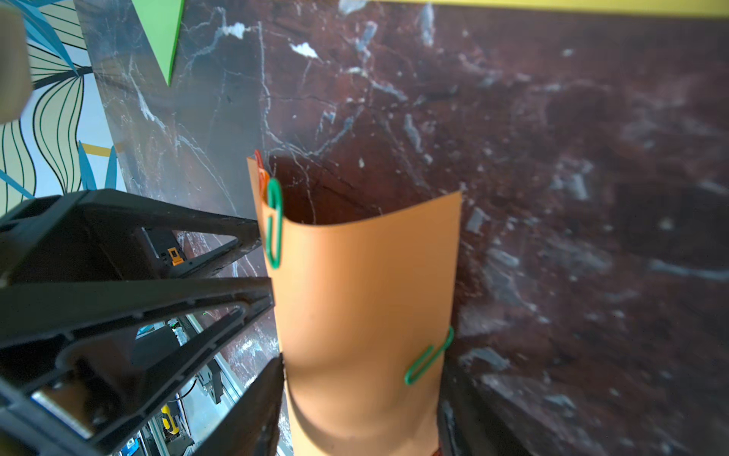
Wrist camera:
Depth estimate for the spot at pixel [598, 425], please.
approx. 6.8 cm
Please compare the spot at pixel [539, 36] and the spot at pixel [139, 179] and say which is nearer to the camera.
the spot at pixel [539, 36]
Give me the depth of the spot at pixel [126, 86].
approx. 27.4 cm
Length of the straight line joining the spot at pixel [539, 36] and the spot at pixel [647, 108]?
approx. 2.5 cm
